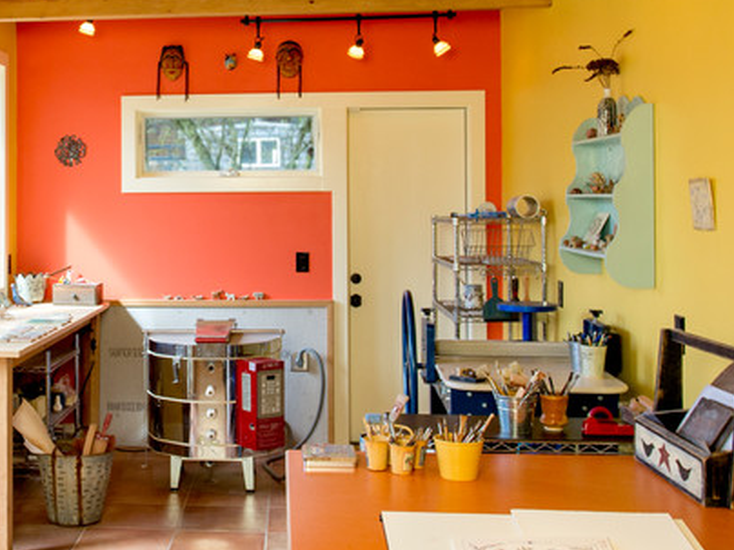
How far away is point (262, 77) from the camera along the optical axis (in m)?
5.58

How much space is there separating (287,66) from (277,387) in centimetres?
182

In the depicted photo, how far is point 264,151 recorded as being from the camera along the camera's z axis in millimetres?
5646

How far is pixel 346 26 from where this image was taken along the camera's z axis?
18.2 ft

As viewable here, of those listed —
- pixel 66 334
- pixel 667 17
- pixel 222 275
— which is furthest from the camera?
pixel 222 275

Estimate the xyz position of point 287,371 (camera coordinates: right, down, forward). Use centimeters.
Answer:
(-46, 53, 564)

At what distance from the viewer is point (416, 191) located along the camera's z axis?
572cm

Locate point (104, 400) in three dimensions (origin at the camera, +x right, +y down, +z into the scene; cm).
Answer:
(-154, 73, 570)

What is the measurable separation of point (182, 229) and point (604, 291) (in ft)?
8.13

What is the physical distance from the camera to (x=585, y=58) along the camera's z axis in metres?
4.17

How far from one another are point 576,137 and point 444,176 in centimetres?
166

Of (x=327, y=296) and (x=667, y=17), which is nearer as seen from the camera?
(x=667, y=17)

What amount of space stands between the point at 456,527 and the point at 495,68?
13.1ft

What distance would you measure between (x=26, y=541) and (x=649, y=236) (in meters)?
2.81

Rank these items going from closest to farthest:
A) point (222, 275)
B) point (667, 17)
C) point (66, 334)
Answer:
point (667, 17), point (66, 334), point (222, 275)

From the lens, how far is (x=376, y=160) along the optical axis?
567cm

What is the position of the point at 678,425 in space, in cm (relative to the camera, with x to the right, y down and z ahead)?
(78, 37, 271)

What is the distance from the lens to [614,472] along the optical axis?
265cm

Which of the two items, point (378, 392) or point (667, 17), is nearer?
point (667, 17)

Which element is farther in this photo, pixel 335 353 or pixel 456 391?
pixel 335 353

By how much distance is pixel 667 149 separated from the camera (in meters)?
3.32

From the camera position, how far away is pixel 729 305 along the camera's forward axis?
2944 millimetres

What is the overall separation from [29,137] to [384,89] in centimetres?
209
